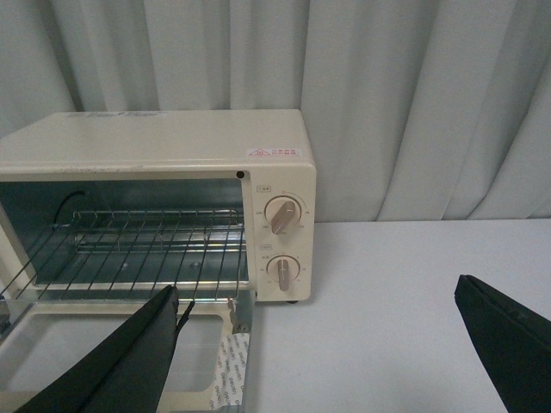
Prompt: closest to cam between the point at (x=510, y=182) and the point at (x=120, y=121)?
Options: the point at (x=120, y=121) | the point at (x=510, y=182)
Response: the point at (x=120, y=121)

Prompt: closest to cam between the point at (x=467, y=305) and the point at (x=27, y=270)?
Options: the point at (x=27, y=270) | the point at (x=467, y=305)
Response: the point at (x=467, y=305)

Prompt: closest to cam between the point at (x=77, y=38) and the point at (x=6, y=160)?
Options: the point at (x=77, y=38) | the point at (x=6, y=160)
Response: the point at (x=6, y=160)

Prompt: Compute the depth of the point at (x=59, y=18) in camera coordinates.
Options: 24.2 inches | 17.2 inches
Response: 17.2 inches

